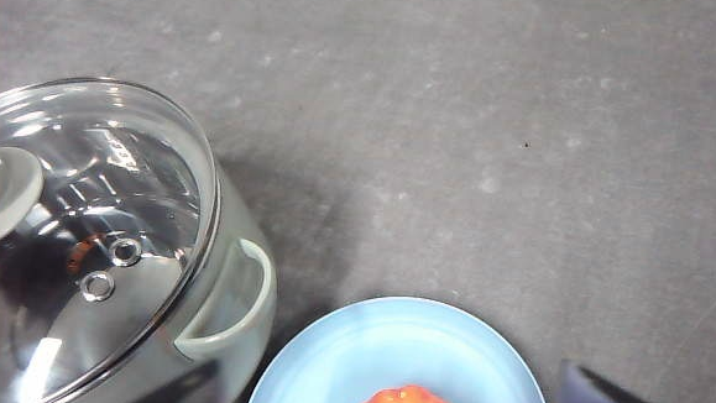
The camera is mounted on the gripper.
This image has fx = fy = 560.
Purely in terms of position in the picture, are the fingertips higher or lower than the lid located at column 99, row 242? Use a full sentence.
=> In the picture, the fingertips appear lower than the lid located at column 99, row 242.
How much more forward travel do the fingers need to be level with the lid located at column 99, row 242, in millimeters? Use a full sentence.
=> Looking down the gripper's axis, the fingertips are behind the lid located at column 99, row 242 by 292 millimeters.
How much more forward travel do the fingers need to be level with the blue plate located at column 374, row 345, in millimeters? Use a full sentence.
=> Looking down the gripper's axis, the fingertips are behind the blue plate located at column 374, row 345 by 244 millimeters.
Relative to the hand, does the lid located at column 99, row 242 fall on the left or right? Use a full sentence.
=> To bring the tool in line with the lid located at column 99, row 242, nudge it left.
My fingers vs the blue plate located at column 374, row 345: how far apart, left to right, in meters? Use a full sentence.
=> In the left-right direction, the blue plate located at column 374, row 345 is displaced from the claw by 0.013 meters to the left.
